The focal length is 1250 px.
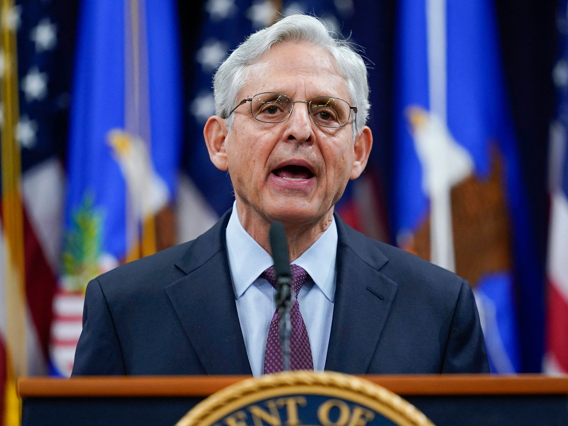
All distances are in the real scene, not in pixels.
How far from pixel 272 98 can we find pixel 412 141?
405 centimetres

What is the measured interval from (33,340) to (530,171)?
3.30 metres

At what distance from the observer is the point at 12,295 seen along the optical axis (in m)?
7.15

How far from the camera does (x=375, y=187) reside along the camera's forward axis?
25.7 feet

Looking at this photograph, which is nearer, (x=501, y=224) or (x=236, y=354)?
(x=236, y=354)

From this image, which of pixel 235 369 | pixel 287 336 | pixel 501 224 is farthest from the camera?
pixel 501 224

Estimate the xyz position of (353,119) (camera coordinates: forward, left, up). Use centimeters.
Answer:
(384, -21, 29)

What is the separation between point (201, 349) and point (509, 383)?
4.42ft

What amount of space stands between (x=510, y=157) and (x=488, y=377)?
19.6 feet

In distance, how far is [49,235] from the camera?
7.48m

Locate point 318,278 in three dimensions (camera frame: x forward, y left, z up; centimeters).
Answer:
(360, -10, -19)

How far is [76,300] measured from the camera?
23.4 feet

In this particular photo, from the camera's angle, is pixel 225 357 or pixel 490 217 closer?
pixel 225 357

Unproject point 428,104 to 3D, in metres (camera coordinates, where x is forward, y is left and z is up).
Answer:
(7.59, -0.87, 0.66)

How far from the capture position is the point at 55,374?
7.15 m

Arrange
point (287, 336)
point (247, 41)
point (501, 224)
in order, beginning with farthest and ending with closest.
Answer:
point (501, 224) > point (247, 41) > point (287, 336)

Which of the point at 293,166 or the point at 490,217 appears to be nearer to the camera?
the point at 293,166

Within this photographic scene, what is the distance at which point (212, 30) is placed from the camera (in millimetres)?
7938

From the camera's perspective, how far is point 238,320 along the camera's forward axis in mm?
3357

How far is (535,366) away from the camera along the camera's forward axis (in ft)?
25.7

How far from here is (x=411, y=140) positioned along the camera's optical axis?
754cm

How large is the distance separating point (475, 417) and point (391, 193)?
235 inches

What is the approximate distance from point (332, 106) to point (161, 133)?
162 inches
